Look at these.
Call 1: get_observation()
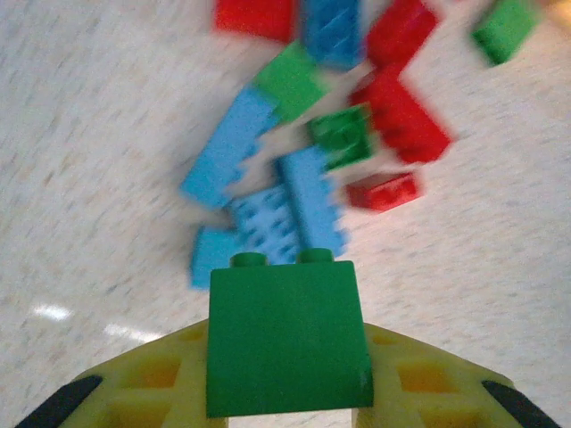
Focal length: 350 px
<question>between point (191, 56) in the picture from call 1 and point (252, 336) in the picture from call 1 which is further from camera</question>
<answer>point (191, 56) in the picture from call 1</answer>
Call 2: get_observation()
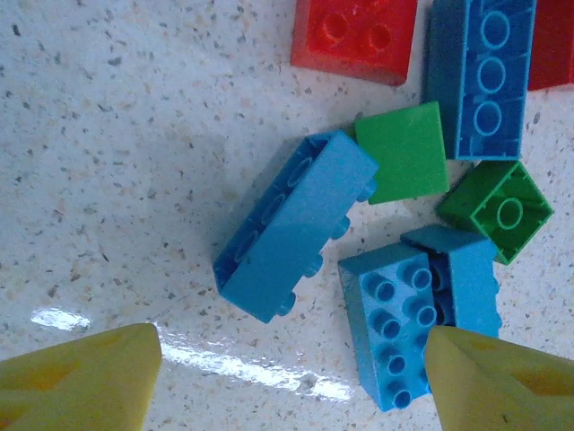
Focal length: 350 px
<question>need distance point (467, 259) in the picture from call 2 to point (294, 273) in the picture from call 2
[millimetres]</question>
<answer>68</answer>
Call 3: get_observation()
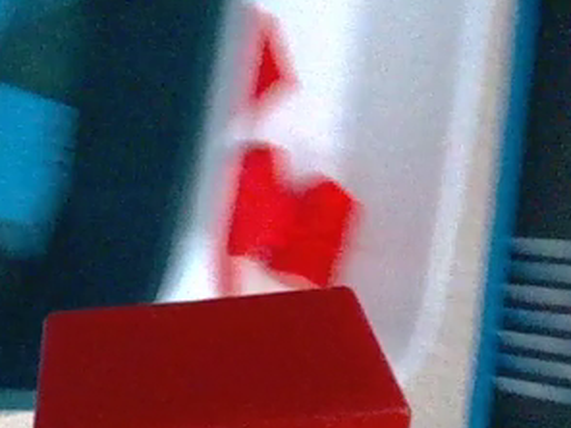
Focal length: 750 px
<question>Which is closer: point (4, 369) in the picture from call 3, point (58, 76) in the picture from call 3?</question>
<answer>point (4, 369) in the picture from call 3</answer>
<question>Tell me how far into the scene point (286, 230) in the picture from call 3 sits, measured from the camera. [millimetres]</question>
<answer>338</answer>
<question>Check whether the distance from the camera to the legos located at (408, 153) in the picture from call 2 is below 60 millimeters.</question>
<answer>No</answer>
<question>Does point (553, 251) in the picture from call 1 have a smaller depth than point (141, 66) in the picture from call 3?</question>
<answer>No</answer>
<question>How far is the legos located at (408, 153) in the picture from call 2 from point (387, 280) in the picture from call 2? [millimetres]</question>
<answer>47</answer>
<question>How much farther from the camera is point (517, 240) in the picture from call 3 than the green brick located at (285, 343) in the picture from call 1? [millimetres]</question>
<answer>548</answer>
